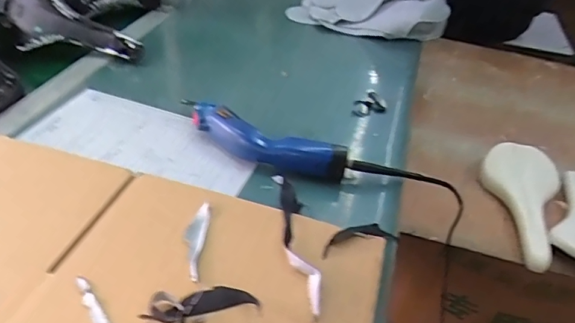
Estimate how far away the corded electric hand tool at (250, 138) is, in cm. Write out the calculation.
Edge pixels: (181, 102), (347, 158)
Physical size parallel to the image plane: about 22.7 cm
Size in pixels = sqrt((347 - 181)^2 + (158 - 102)^2) = 175 px
Focal length: about 450 px
Depth = focal length * physical size / size in pixels = 450 * 22.7 / 175 = 58.4 cm
